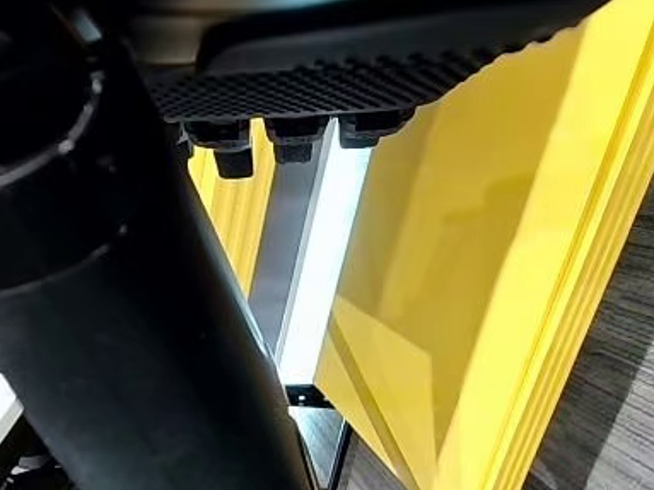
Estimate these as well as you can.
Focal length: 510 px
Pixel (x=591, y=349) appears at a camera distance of 74.4 centimeters.
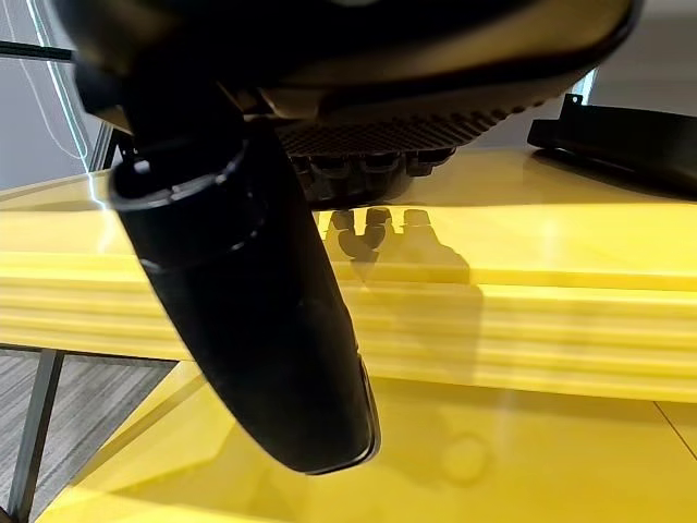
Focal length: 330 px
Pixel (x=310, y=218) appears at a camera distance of 7.1 centimeters.
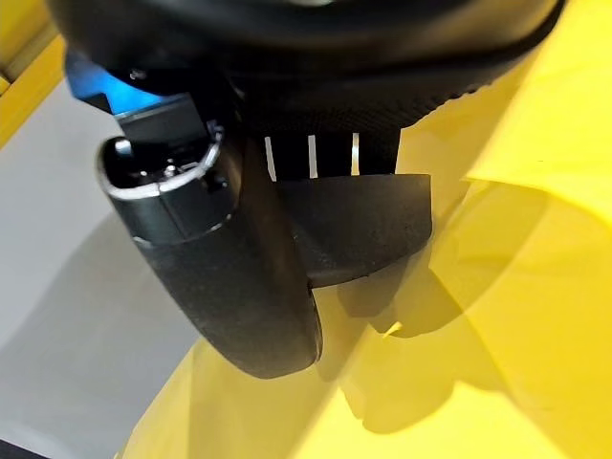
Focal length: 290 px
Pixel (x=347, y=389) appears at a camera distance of 11.6 centimeters.
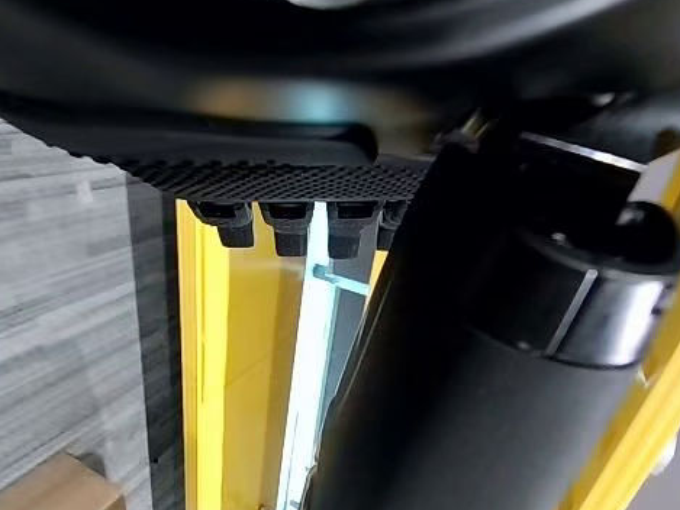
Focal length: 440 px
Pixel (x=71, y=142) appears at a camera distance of 6.4 centimeters.
